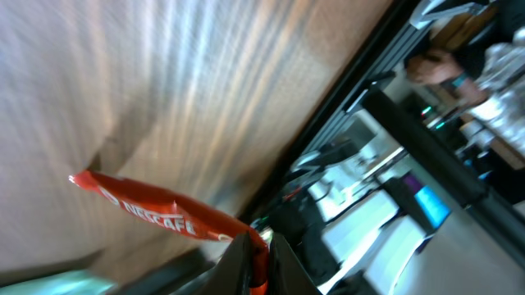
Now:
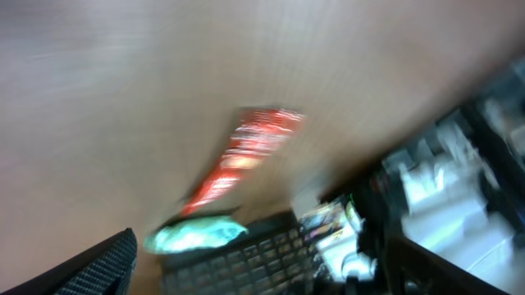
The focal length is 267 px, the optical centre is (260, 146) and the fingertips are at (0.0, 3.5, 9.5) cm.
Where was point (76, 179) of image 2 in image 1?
out of view
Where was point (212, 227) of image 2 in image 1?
[44, 293]
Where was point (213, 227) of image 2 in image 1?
[46, 292]
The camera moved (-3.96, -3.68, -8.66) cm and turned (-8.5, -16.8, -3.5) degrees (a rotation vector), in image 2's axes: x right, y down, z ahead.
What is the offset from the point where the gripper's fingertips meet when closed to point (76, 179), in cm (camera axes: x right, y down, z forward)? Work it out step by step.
In image 1: out of view, so can't triangulate
Estimated depth ≈ 15.1 cm
Right of the camera = (x - centre x) × depth / focal length = (76 - 260) × 15.1 / 267 = -10.4 cm
Down from the camera = (y - centre y) × depth / focal length = (179 - 146) × 15.1 / 267 = 1.9 cm
From the fingertips = (right, down, depth) - fingertips = (-10.4, 1.9, 15.1) - (0.0, 3.5, 9.5) = (-10.4, -1.6, 5.6) cm
Would the fingertips close on that exact spot? no
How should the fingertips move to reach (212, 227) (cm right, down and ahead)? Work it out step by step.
In image 1: (44, 293)
Lens distortion: small
With the camera's turn undone = (44, 293) rotated by (8.5, 16.8, 3.5) degrees = (154, 218)
Shift in x = 154 - 212 = -58 px
Pixels from centre = 154 - 260 = -106 px
Depth = (focal length × move right - pixels from centre × move ahead) / shift = (267 × (-3.96) - (-106) × (-8.66)) / (-58) = (-1057.32 - 917.96) / (-58) = -1975.28 / (-58) = 34.1 cm
Right of the camera = (x - centre x) × depth / focal length = (212 - 260) × 34.1 / 267 = -6.1 cm
Down from the camera = (y - centre y) × depth / focal length = (227 - 146) × 34.1 / 267 = 10.3 cm
From the fingertips = (right, down, depth) - fingertips = (-6.1, 10.3, 34.1) - (0.0, 3.5, 9.5) = (-6.1, 6.8, 24.6) cm
Would the fingertips close on that exact spot? no
